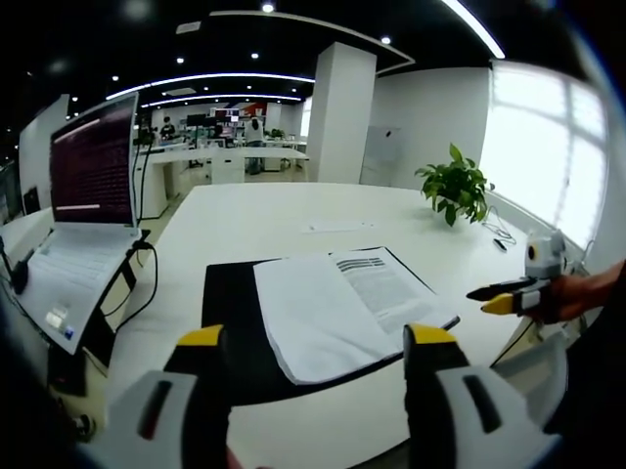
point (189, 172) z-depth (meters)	4.3
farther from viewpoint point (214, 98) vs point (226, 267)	point (214, 98)
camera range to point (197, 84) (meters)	4.0
